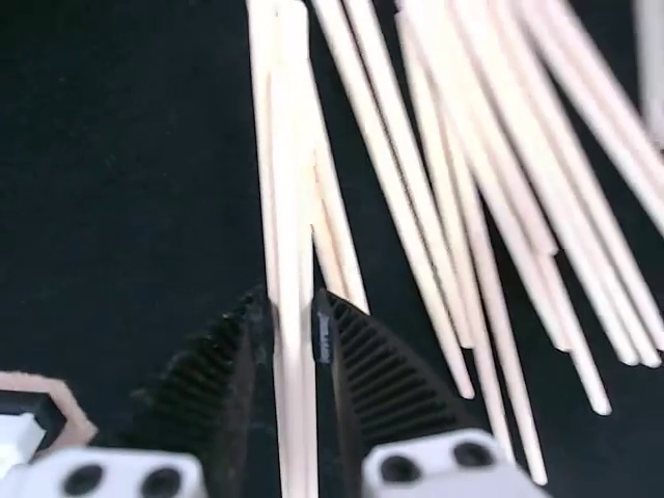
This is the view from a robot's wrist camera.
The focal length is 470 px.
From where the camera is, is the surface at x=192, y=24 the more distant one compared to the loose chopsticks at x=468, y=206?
No

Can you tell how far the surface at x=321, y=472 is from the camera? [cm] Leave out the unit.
18.4

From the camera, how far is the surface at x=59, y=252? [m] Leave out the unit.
0.143

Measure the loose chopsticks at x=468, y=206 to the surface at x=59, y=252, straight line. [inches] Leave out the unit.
5.0

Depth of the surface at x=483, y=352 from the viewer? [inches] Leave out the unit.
6.9

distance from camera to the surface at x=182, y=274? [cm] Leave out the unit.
15.0

